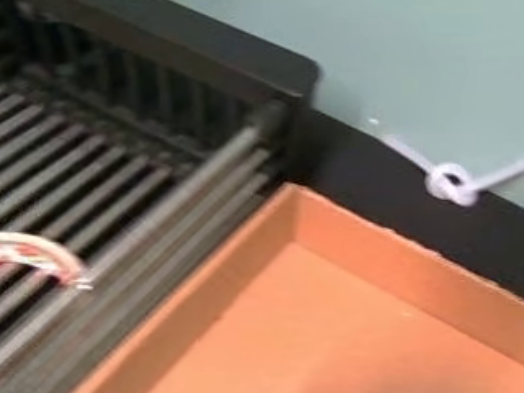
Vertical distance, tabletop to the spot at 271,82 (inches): 3
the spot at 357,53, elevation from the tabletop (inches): 2
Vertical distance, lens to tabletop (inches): 10
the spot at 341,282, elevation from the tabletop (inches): 0
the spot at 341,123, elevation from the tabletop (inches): 0
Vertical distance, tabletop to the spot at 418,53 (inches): 3
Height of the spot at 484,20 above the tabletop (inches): 4
